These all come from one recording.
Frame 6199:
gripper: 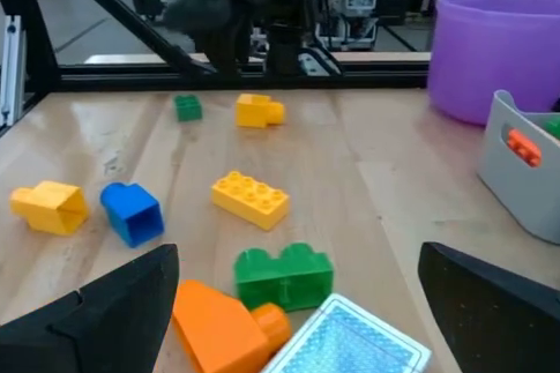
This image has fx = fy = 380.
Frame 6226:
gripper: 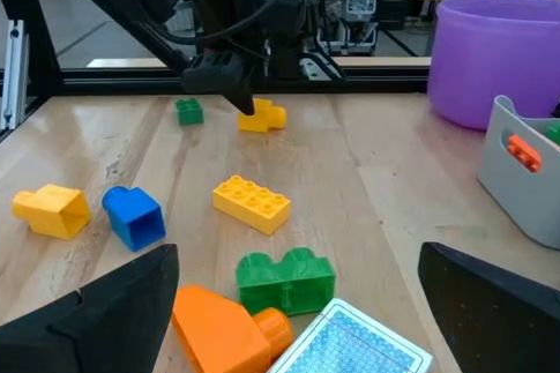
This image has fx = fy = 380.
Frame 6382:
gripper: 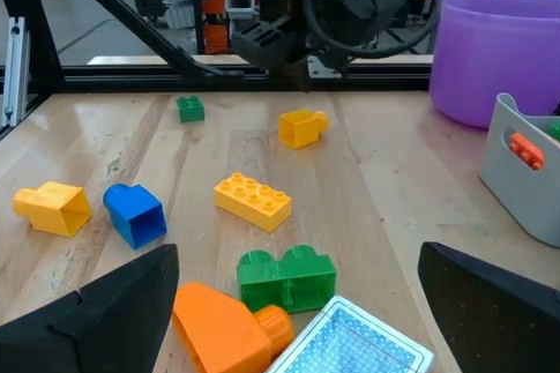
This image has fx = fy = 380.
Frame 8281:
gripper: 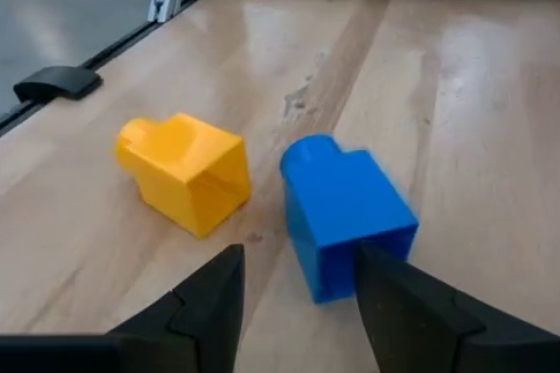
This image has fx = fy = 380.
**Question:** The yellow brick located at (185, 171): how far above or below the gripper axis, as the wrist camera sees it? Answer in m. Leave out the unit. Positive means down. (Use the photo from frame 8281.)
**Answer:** -0.016

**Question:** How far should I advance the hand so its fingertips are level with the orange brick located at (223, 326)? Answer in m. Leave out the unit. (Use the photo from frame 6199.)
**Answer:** 0.073

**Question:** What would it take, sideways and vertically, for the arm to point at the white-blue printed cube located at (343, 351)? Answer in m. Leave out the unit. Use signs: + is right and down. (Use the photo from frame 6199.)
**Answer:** +0.036, +0.102

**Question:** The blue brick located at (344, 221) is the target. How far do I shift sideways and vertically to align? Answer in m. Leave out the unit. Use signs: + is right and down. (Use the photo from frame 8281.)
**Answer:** +0.014, -0.009

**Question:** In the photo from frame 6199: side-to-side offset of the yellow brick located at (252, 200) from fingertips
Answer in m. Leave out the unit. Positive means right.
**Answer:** -0.019

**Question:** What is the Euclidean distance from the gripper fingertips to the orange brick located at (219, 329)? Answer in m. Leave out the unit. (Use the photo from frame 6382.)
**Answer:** 0.119

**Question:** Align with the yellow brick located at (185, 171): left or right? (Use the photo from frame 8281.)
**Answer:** left

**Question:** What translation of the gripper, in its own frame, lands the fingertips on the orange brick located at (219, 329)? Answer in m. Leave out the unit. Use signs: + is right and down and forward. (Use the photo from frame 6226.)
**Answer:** -0.034, +0.089, +0.073

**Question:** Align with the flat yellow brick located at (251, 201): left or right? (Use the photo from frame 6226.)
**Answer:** left

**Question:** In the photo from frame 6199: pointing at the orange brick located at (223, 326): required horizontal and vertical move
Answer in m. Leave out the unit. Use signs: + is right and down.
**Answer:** -0.032, +0.087

